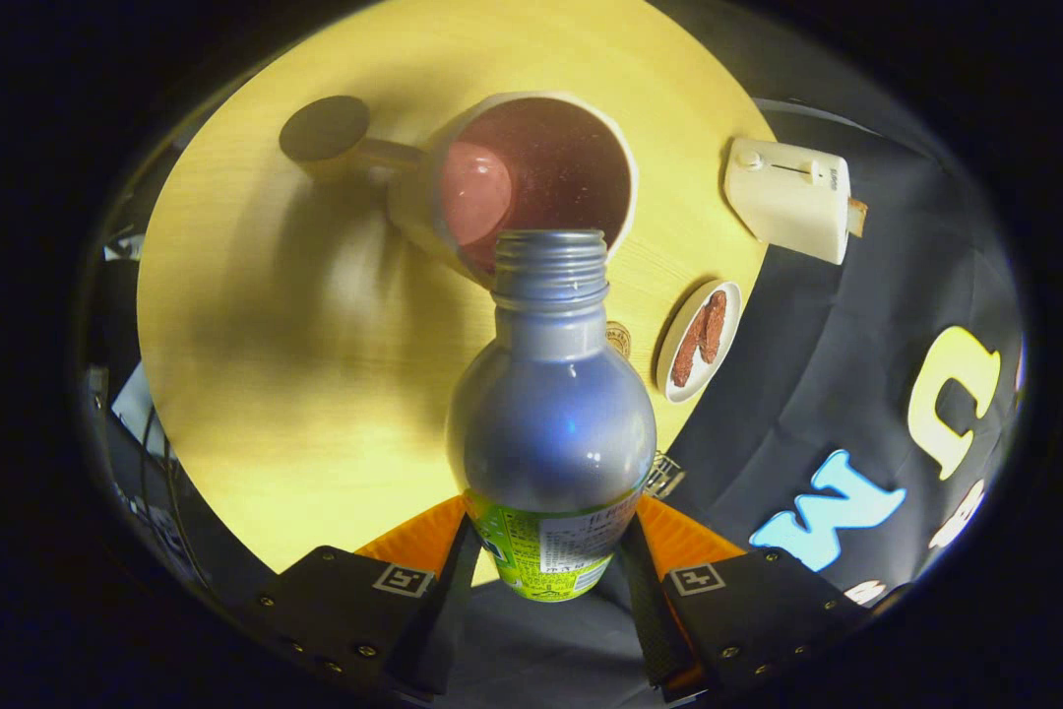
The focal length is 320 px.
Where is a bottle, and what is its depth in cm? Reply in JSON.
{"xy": [549, 417], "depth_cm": 7.2}
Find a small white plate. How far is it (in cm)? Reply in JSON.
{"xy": [703, 370], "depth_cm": 48.9}
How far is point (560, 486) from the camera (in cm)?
7.3
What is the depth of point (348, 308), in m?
0.179
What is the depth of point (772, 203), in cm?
26.3
